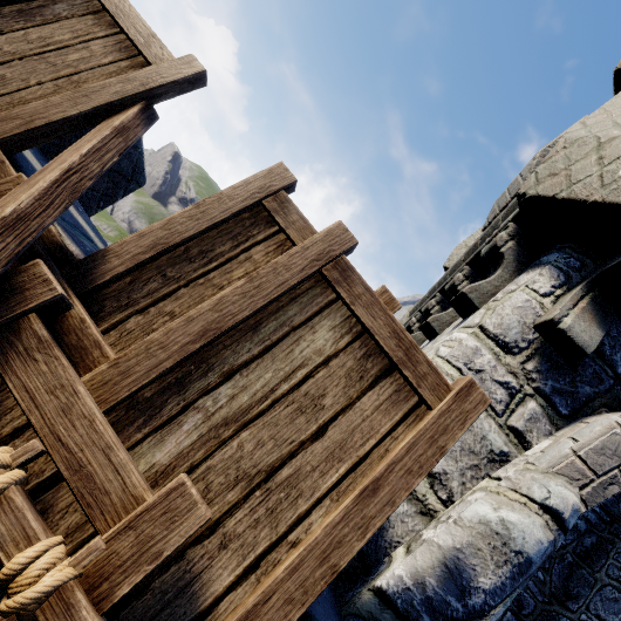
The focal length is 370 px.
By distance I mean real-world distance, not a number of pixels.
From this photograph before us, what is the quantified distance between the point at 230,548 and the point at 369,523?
21.2 inches

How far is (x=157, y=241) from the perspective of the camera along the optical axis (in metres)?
1.90

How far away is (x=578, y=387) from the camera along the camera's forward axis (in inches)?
96.1

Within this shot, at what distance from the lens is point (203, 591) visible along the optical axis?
1.41m

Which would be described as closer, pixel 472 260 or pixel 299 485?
pixel 299 485

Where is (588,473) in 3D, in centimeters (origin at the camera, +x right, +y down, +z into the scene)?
(155, 90, 207)

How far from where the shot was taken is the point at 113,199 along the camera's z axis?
3892 millimetres

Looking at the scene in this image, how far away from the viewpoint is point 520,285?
2.73 metres

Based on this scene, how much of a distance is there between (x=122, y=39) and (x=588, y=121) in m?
3.54

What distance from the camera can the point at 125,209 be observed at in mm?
73052

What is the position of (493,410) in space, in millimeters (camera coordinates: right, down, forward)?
(1186, 641, 2404)

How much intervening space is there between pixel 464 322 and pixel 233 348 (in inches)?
78.3

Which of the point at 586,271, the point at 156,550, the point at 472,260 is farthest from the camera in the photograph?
the point at 472,260

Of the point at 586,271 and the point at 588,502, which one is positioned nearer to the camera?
the point at 588,502

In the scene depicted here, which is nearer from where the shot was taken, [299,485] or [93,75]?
[299,485]

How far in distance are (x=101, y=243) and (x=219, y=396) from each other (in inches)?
71.8

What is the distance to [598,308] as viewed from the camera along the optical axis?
8.04 ft

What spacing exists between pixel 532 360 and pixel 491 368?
0.97 feet

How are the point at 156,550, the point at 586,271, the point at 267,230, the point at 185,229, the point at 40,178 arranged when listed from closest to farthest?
the point at 156,550
the point at 40,178
the point at 185,229
the point at 267,230
the point at 586,271

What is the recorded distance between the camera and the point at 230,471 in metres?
1.54

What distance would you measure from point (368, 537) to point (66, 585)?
39.1 inches

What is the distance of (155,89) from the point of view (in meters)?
2.19

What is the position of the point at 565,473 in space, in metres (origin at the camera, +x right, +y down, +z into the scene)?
(1.42, 0.91, 2.08)
